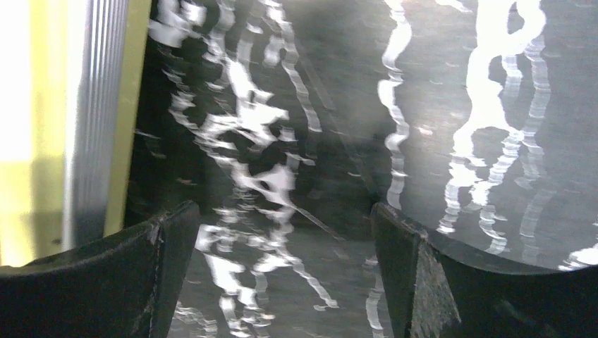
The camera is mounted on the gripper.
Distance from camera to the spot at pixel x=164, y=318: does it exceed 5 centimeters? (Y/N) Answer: Y
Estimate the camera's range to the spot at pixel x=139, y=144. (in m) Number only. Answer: 0.152
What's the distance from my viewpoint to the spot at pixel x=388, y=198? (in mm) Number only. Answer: 149
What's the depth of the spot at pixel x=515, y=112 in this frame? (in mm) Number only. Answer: 125
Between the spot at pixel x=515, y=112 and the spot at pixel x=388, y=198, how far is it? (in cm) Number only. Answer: 6.4
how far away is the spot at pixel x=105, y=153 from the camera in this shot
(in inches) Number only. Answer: 4.7
